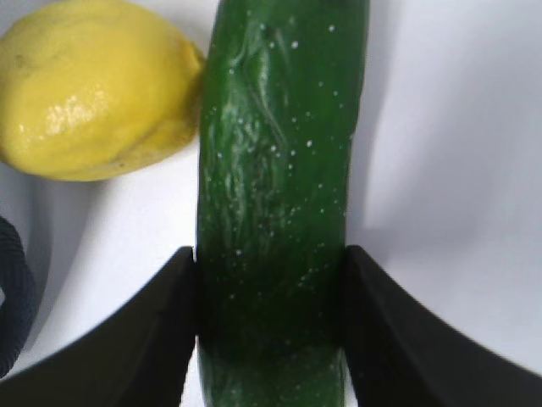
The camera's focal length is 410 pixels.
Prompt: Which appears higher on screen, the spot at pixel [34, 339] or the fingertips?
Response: The fingertips.

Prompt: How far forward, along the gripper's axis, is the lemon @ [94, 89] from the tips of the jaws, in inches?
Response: 0.5 inches.

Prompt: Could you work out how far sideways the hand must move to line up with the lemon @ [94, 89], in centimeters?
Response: 4.6 centimeters to the left.

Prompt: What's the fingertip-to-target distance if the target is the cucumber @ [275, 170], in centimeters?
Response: 3.8 centimeters.

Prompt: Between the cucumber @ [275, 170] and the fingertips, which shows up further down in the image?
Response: The fingertips.

